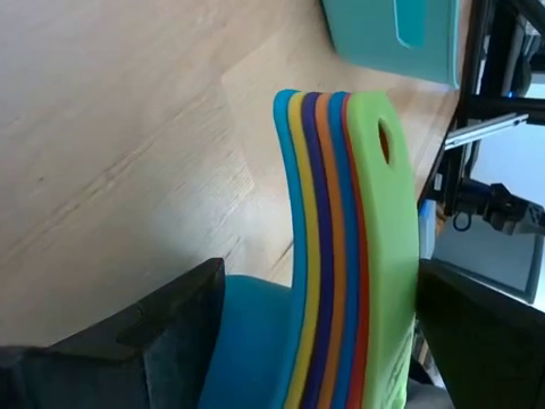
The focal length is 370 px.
[INFO] end effector approach distance the light blue cup seen at <394, 34>: 2.8 in.
[INFO] offset from gripper axis to the light blue cup seen at <394, 34>: Right: 1.4 in, up: 2.8 in.
